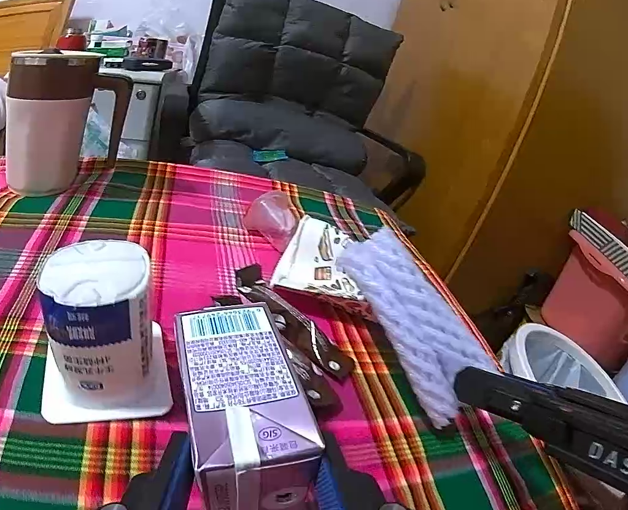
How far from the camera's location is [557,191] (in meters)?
0.63

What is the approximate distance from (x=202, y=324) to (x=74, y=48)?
0.93 meters

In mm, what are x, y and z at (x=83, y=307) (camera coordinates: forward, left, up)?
(110, 77, -15)

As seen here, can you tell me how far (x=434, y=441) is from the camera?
0.625ft

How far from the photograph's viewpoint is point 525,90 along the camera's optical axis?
1.783ft

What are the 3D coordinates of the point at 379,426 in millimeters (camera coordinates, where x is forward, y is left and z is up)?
(187, -38, -90)

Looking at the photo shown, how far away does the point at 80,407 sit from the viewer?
0.431 feet

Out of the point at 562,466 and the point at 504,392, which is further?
the point at 562,466

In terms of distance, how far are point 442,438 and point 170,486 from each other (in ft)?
0.57

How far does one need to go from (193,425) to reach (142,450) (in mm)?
59

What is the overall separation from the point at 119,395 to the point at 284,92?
821 millimetres

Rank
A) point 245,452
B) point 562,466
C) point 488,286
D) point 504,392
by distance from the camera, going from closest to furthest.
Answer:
point 245,452 → point 504,392 → point 562,466 → point 488,286

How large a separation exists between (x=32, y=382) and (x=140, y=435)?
2.42 inches

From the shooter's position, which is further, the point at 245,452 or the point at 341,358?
the point at 341,358

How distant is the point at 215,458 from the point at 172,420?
0.07 m

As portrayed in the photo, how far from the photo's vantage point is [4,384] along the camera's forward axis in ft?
0.41

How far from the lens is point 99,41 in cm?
80.2

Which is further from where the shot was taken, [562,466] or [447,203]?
[447,203]

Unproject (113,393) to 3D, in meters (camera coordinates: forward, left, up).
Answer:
(0.133, 0.083, -0.056)

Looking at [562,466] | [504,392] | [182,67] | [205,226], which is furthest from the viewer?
[182,67]

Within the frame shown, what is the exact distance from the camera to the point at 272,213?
1.008 feet

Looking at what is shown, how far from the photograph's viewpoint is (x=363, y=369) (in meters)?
0.22

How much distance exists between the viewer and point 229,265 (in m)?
0.28
